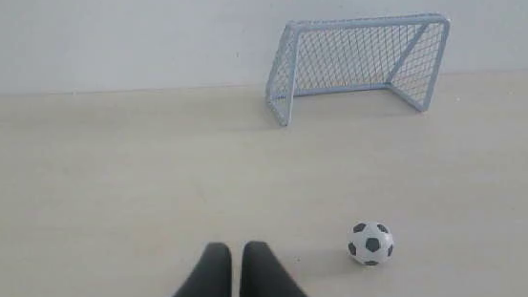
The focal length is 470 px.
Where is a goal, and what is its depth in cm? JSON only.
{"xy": [354, 56], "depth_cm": 65.8}
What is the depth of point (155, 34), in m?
0.63
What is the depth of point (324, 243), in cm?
40.0
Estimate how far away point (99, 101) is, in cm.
62.9
